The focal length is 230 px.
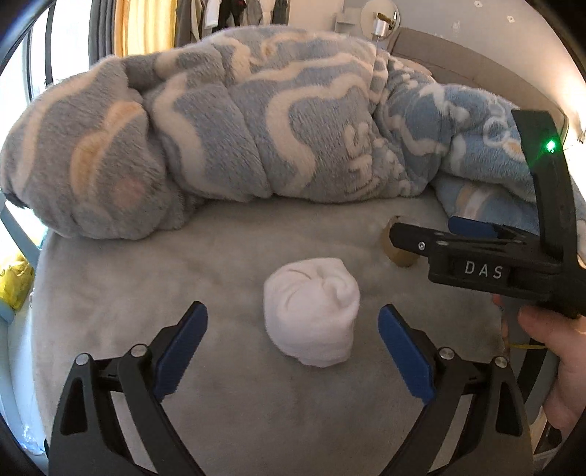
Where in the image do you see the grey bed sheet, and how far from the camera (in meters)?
(183,264), 0.158 meters

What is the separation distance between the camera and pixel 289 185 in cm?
18.3

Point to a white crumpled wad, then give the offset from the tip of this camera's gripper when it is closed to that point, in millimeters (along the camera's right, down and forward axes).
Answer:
(311, 311), offset (10, -1, -23)

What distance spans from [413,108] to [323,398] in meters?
0.307

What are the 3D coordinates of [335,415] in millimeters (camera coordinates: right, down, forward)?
(24, 95, 96)

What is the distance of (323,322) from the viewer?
0.341ft

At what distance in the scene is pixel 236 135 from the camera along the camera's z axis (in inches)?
5.70

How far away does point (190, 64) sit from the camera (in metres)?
0.129

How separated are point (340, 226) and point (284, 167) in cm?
8.0

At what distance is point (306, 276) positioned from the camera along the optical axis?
0.419 feet

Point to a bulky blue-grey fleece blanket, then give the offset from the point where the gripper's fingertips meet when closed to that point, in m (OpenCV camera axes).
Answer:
(238,139), offset (-0.037, -0.108, 0.015)

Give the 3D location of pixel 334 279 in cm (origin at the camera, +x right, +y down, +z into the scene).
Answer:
(2.3, 2.0, 11.8)

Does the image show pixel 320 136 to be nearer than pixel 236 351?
No

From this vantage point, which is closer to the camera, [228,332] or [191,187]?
[228,332]

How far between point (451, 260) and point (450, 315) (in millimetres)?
87

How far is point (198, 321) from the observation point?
0.098 m

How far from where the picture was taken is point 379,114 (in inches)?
10.10

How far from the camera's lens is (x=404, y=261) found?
0.181 meters

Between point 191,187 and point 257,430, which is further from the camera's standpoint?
point 191,187

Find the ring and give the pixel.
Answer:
(397, 256)

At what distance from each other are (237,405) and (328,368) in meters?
0.057
